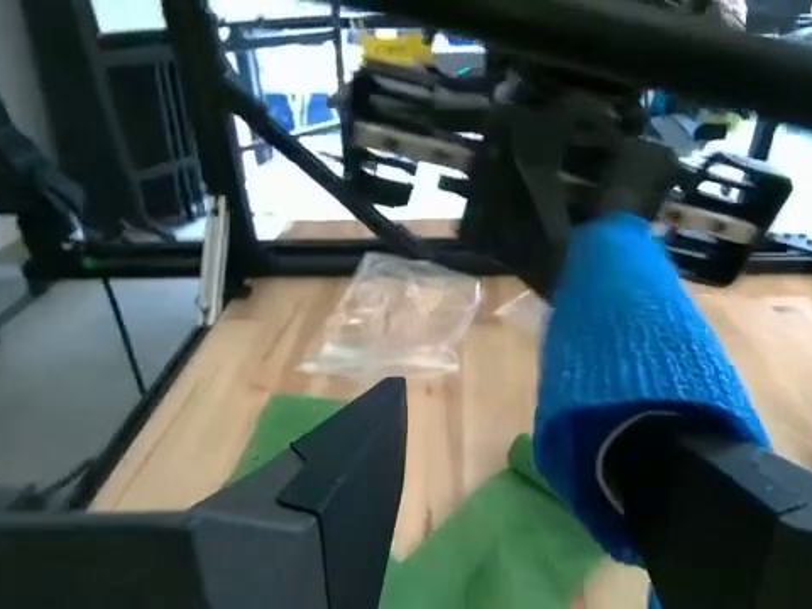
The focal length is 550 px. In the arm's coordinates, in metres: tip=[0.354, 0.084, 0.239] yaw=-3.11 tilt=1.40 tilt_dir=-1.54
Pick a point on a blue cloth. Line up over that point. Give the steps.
Blue cloth: pixel (635, 357)
Spot straight below the gripper: below the image
Error right in the image: about 0.016 m
Error up in the image: about -0.017 m (measured parallel to the ground, though from here the point appears above the landing spot)
Image right, in the arm's axes = (cos(yaw), sin(yaw)) = (cos(-3.11), sin(-3.11)) = (-1.000, -0.032)
Image up, in the arm's axes = (-sin(yaw), cos(yaw)) = (0.032, -1.000)
Move = error right * image right + error up * image up = 0.016 * (-1.000, -0.032) + (-0.017) * (0.032, -1.000) = (-0.017, 0.016) m
Target = tip + move = (0.354, 0.084) + (-0.017, 0.016) = (0.337, 0.100) m
Length of the move = sqrt((-0.017)^2 + 0.016^2) = 0.023 m
Already lined up (within 0.02 m)? 0.023 >= 0.02, so no
